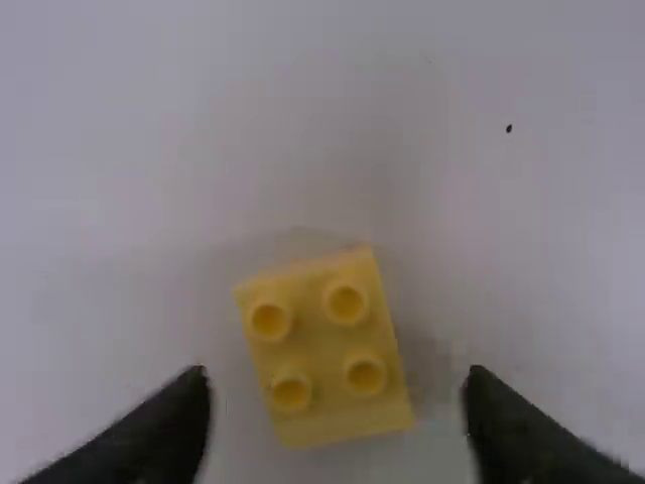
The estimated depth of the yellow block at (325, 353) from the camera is 0.08 metres.
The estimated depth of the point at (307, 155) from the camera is 0.10 metres.
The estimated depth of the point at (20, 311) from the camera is 0.11 metres.
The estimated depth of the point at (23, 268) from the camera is 0.11 metres.
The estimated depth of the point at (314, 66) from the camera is 0.10 metres.
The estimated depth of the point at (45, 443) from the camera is 0.12 metres.
